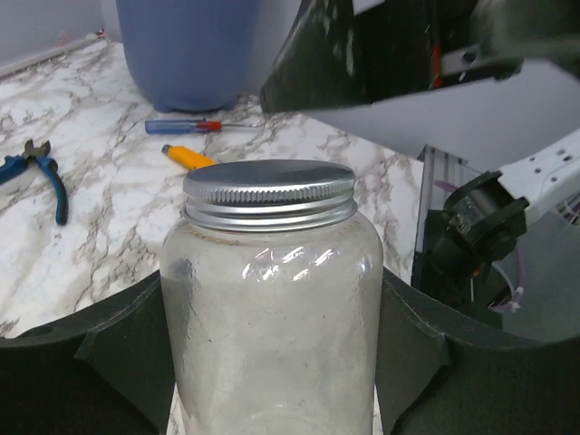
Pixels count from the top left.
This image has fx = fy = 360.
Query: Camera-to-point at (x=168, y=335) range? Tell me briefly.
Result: 115 millimetres or so.
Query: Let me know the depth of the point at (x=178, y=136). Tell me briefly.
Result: It's about 576 millimetres away.
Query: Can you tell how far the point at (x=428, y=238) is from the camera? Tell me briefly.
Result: Around 543 millimetres.
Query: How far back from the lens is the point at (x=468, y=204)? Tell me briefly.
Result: 417 millimetres.
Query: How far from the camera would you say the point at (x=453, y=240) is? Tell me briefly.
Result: The point at (x=453, y=240) sits about 462 millimetres away.
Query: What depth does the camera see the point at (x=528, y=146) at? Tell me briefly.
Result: The depth is 665 millimetres.
